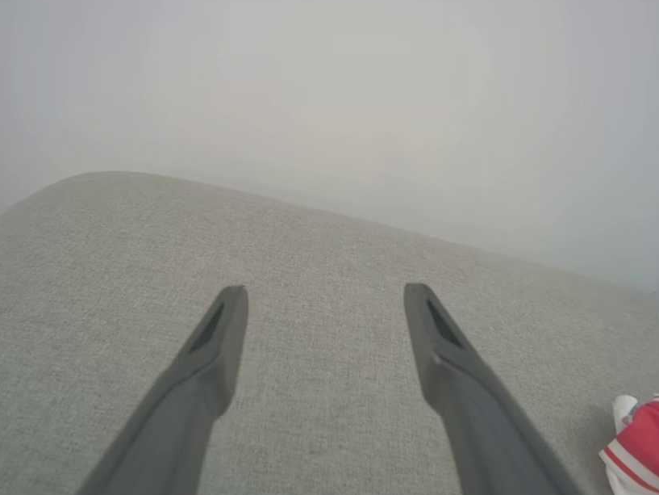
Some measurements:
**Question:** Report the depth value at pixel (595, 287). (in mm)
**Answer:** roughly 409 millimeters

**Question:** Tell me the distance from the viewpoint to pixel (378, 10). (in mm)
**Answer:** roughly 496 millimeters

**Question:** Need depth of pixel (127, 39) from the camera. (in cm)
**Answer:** roughly 51.6 centimeters

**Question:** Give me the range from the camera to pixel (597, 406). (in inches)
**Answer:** roughly 11.1 inches

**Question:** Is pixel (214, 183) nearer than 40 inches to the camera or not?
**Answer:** yes

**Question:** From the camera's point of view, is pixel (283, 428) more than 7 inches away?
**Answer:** yes

